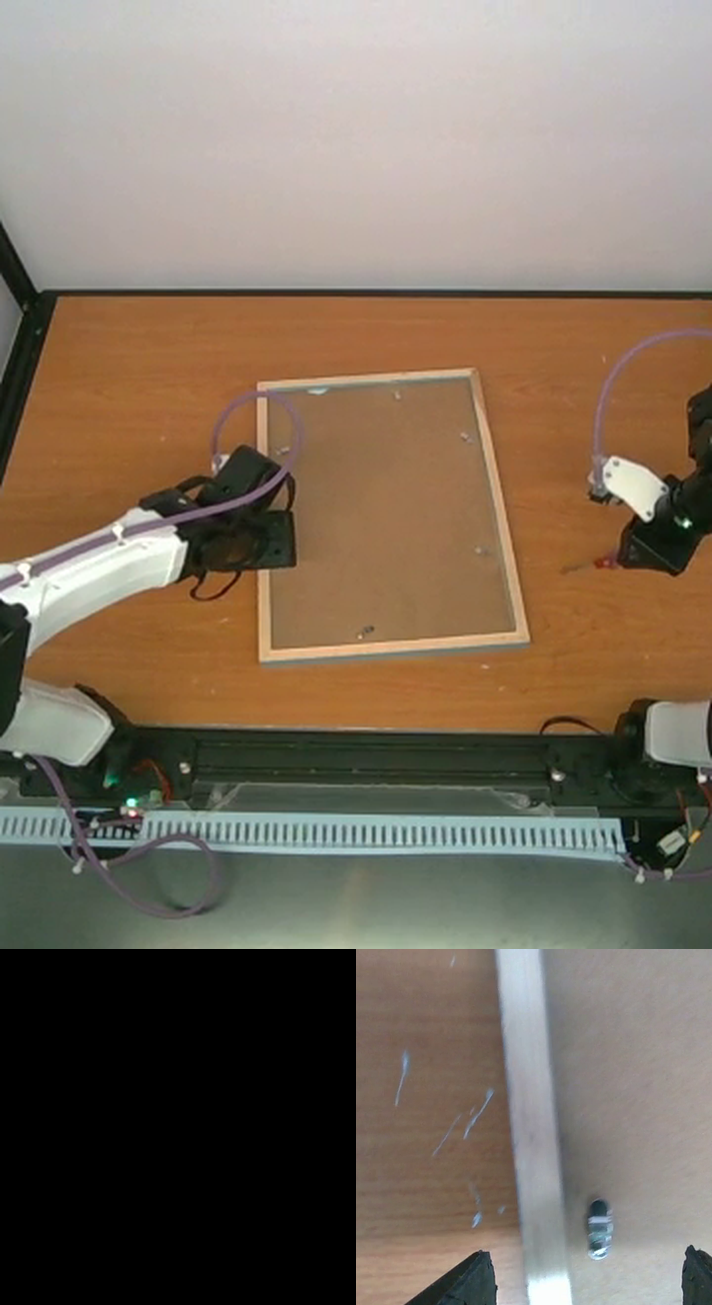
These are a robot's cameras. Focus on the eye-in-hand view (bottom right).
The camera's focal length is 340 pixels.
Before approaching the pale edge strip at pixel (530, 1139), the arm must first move 2.1 centimetres left and 2.4 centimetres up.
